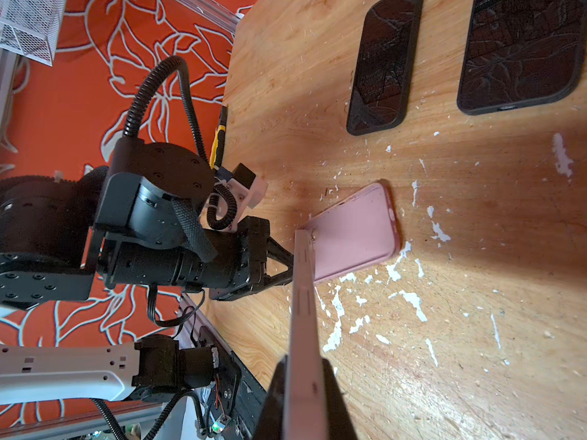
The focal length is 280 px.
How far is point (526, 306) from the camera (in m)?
0.18
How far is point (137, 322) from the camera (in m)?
0.73
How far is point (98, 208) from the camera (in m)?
0.20
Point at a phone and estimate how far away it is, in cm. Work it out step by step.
Pixel: (526, 42)
Edges: (468, 31), (584, 50)
Apparent span = √((584 − 468)² + (50 − 31)²) = 118 px
Actual span ≈ 8.4 cm
Distance from the camera = focal length × actual span ÷ apparent span = 280 × 8.4 ÷ 118 = 19.9 cm
